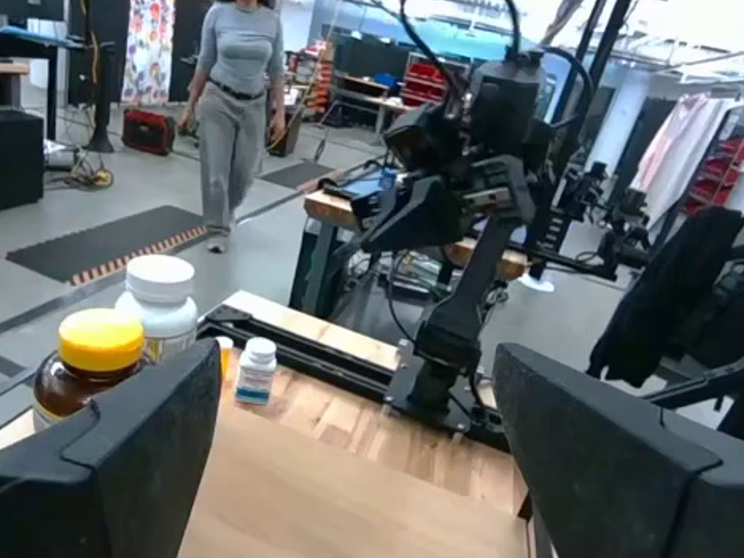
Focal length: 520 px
> Which way should the camera pan to bring the white bottle seen at [156, 299] to the centre of the view, left or right?
(A) right (B) left
B
> To push the cap seen at [100, 334] off the nearer of the photo's left and right edges, which side of it do I poke, right or left?
(A) left (B) right
B
